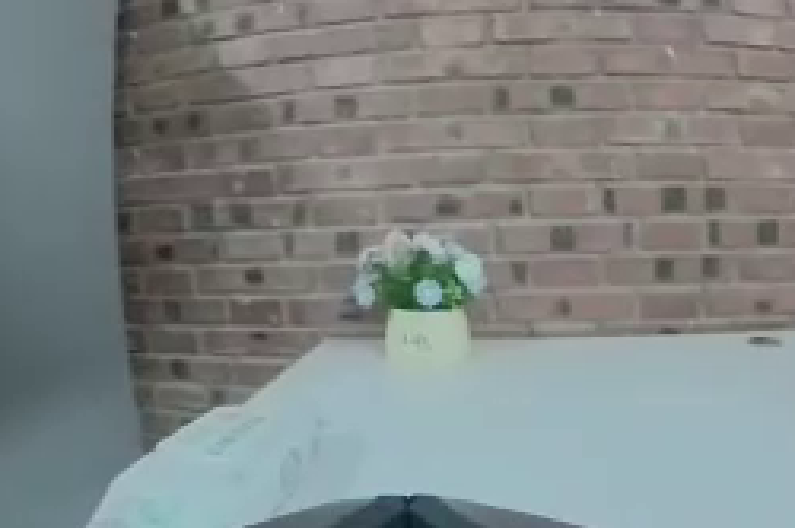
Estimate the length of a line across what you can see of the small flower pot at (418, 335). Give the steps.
Actual span ≈ 11.7 cm
Opposite edges: (386, 338), (469, 338)
Apparent span = 469 - 386 = 83 px
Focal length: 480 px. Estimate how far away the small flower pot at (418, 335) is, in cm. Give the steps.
Depth = focal length * actual span / apparent span = 480 * 11.7 / 83 = 67.7 cm
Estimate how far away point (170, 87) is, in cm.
80.4
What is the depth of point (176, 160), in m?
0.818
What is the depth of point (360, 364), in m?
0.680
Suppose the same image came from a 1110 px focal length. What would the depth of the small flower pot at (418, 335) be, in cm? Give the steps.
Depth = focal length * actual span / apparent span = 1110 * 11.7 / 83 = 156.5 cm
